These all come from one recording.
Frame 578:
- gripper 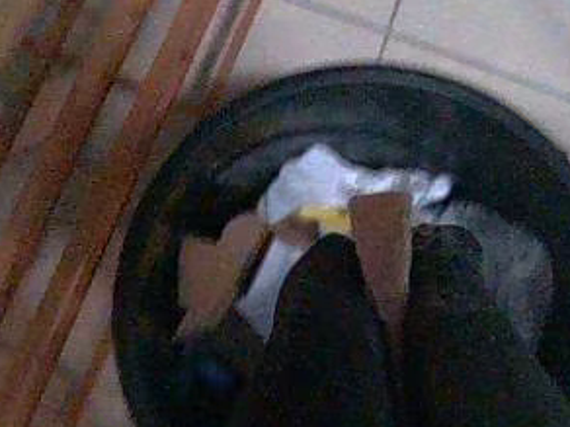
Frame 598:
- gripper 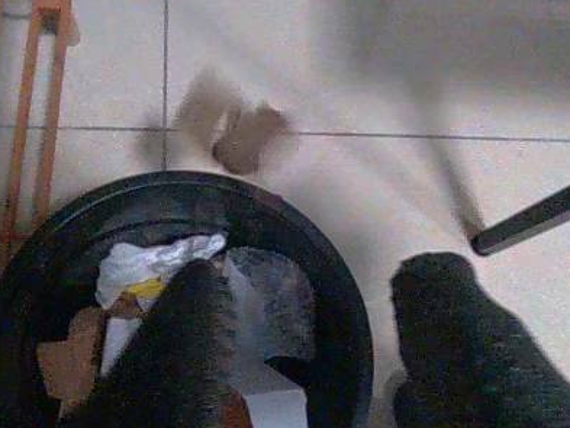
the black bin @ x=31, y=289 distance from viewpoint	17 inches
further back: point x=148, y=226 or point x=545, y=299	point x=545, y=299
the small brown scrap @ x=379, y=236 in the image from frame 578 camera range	3 inches
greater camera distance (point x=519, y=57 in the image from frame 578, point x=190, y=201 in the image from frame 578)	point x=519, y=57 in the image from frame 578
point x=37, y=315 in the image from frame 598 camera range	18 inches
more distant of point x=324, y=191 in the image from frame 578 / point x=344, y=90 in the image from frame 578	point x=324, y=191 in the image from frame 578
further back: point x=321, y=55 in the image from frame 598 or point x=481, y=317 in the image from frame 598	point x=321, y=55 in the image from frame 598
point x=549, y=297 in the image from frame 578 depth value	19 inches
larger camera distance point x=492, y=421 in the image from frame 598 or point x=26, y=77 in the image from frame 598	point x=26, y=77 in the image from frame 598
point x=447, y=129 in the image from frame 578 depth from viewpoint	19 inches
